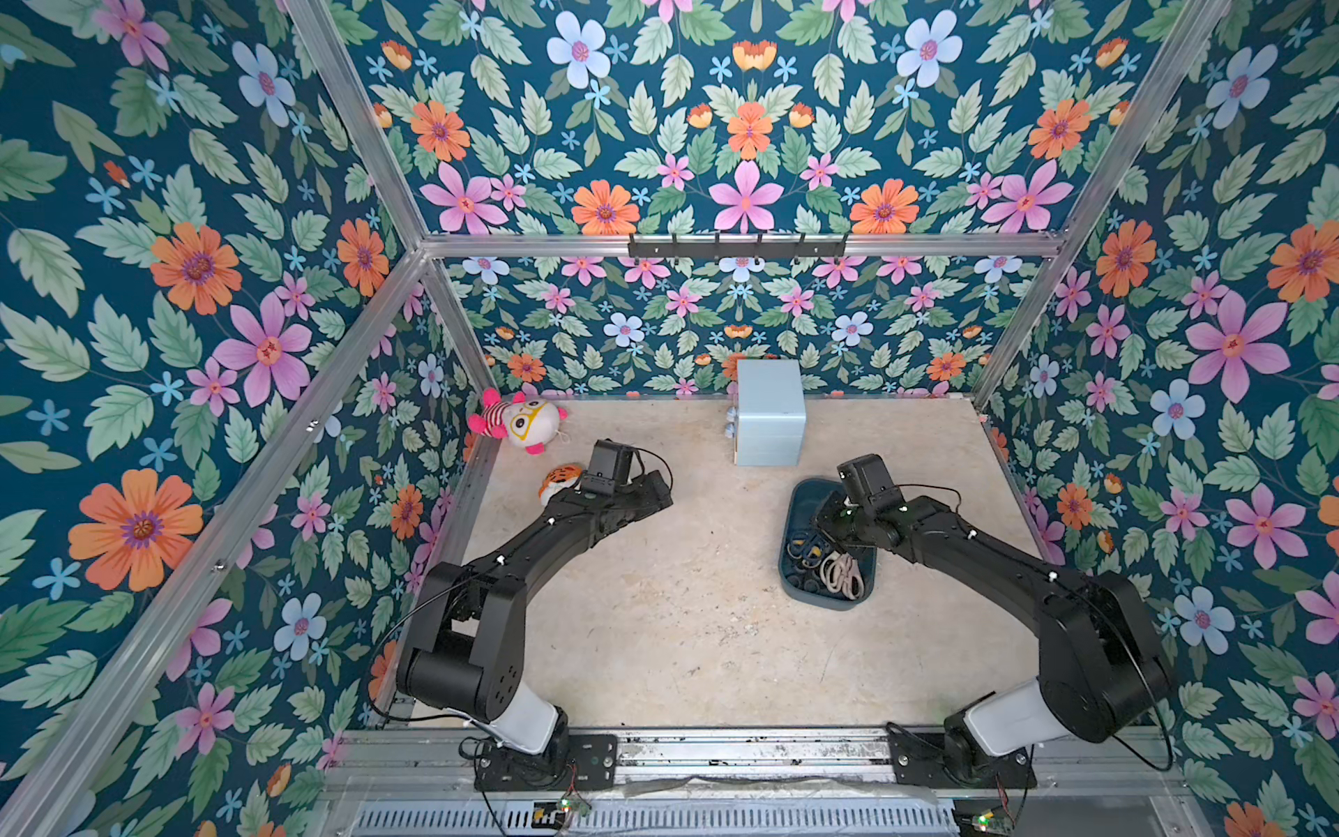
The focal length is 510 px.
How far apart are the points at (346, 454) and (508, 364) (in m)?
0.457
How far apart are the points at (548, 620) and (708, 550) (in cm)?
31.2
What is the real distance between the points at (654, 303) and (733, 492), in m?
0.430
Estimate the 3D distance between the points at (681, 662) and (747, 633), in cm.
12.3
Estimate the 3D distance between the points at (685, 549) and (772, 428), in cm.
28.9
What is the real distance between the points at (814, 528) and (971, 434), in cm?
58.5
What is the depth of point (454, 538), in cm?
104.2
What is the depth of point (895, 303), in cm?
107.9
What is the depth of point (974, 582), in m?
0.553
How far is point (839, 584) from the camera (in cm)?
88.0
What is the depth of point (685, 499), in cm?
105.4
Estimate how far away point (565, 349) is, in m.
1.163
